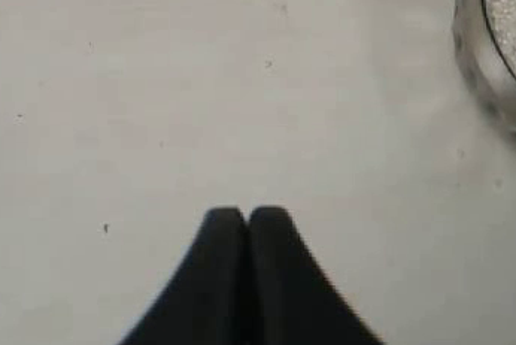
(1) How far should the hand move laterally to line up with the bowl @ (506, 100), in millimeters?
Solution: 115mm to the right, more or less.
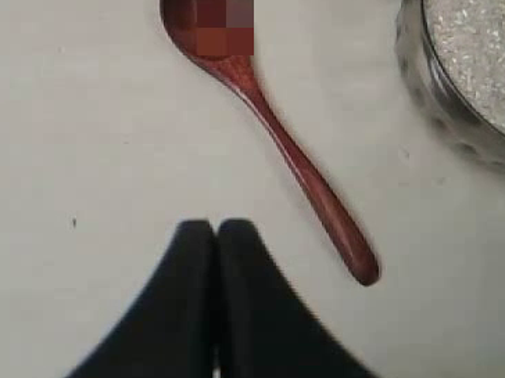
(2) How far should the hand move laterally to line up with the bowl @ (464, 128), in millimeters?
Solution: 119mm to the right, more or less.
